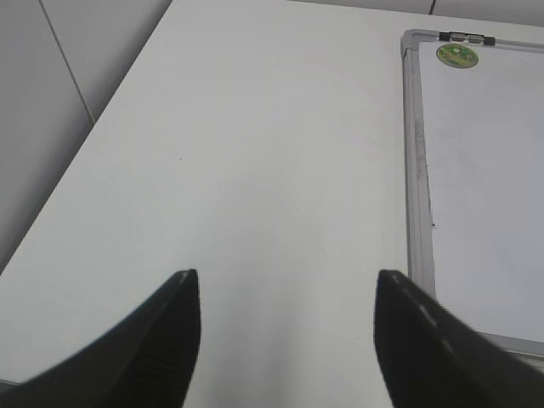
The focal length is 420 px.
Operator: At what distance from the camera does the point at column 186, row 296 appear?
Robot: 103 mm.
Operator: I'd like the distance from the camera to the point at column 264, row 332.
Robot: 344 mm.
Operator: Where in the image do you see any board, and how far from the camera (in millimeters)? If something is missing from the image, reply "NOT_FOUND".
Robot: column 484, row 170, 454 mm
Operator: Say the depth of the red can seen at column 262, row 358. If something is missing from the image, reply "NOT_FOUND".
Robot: NOT_FOUND
